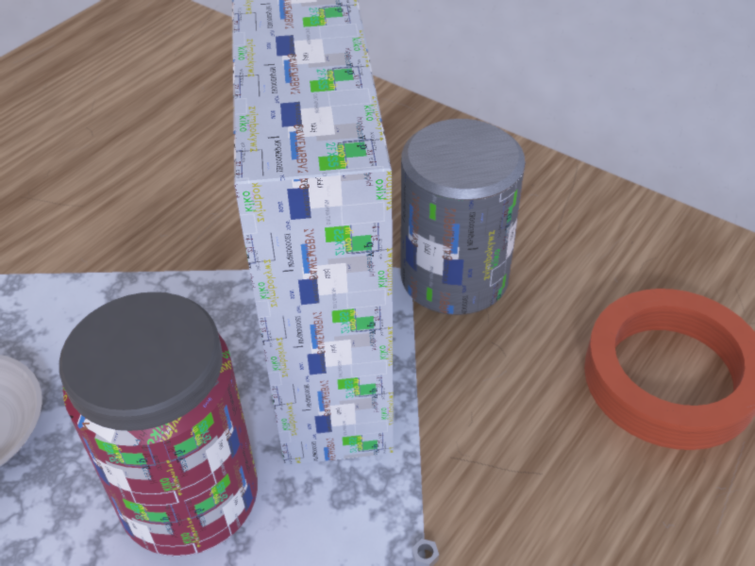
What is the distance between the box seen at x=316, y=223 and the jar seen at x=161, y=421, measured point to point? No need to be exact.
approximately 11 centimetres
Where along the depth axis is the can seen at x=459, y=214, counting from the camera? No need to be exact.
approximately 52 centimetres
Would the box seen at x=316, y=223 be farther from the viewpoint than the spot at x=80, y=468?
no
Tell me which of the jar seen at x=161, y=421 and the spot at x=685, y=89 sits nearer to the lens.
the jar seen at x=161, y=421
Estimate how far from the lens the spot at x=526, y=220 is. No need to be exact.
approximately 65 centimetres
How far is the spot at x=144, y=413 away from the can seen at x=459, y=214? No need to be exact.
approximately 22 centimetres
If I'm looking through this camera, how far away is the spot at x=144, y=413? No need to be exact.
approximately 38 centimetres
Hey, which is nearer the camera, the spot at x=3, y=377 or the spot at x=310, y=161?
the spot at x=310, y=161
